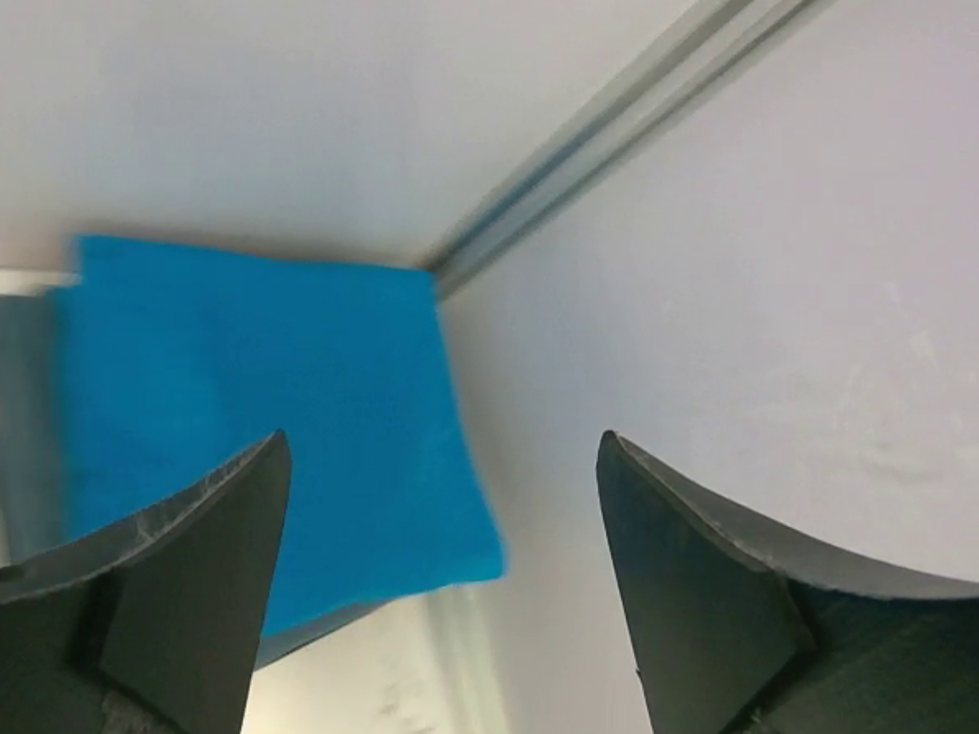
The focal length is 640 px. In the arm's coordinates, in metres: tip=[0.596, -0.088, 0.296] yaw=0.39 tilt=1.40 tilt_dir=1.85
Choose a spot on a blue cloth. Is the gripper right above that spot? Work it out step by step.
Blue cloth: pixel (196, 350)
Spot straight below the gripper: (197, 591)
Offset right in the image ≈ -0.025 m
Offset up in the image ≈ 0.127 m
Image right, in the arm's axes = (cos(yaw), sin(yaw)) = (cos(0.39), sin(0.39)) = (0.925, 0.380)
Image up, in the arm's axes = (-sin(yaw), cos(yaw)) = (-0.380, 0.925)
Move = offset right × image right + offset up × image up = -0.025 × (0.925, 0.380) + 0.127 × (-0.380, 0.925) = (-0.071, 0.108) m
Goal = tip + move = (0.596, -0.088) + (-0.071, 0.108) = (0.525, 0.020) m
Distance to move = √((-0.071)² + 0.108²) = 0.129 m
Lined up (within 0.02 m)? 0.129 ≥ 0.02, so no
